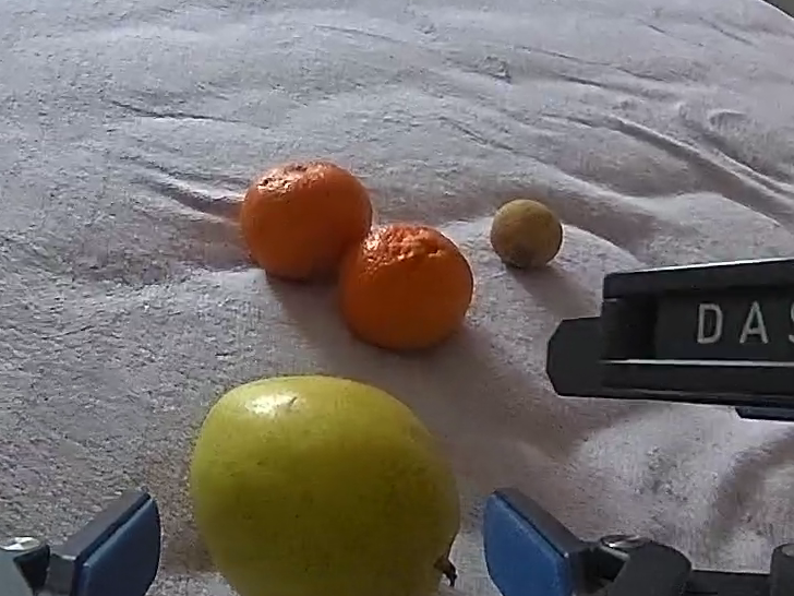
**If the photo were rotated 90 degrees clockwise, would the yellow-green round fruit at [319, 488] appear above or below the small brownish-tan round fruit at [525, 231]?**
above

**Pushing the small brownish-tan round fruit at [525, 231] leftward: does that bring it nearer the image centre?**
yes

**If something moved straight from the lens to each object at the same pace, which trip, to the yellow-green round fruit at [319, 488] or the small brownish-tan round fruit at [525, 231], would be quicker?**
the yellow-green round fruit

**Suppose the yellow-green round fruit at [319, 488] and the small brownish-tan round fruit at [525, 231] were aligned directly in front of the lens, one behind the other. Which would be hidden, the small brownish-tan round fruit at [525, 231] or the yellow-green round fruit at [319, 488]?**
the small brownish-tan round fruit

